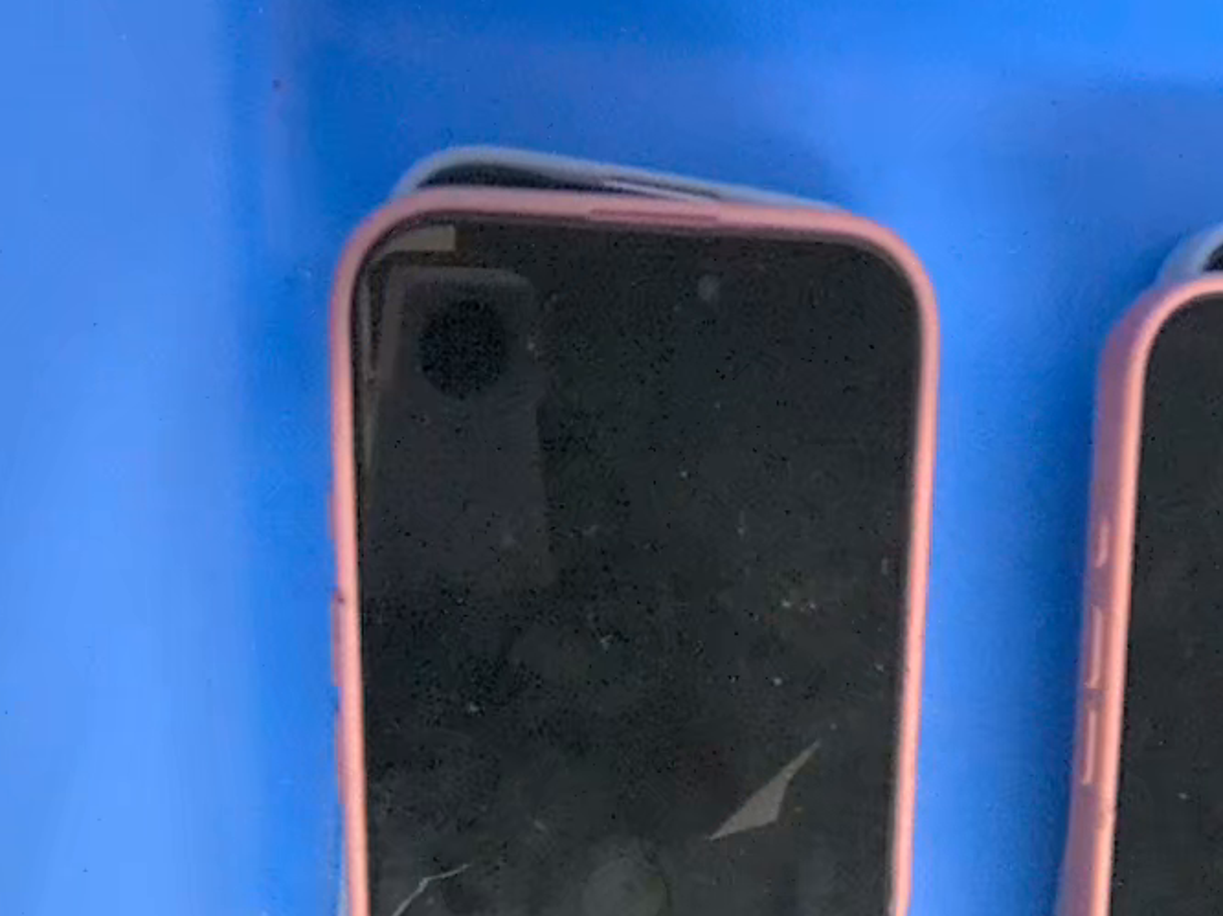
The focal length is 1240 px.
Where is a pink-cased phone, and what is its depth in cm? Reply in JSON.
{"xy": [461, 204], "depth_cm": 13.8}
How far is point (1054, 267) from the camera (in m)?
0.196
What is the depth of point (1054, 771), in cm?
21.4
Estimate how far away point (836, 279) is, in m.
0.150
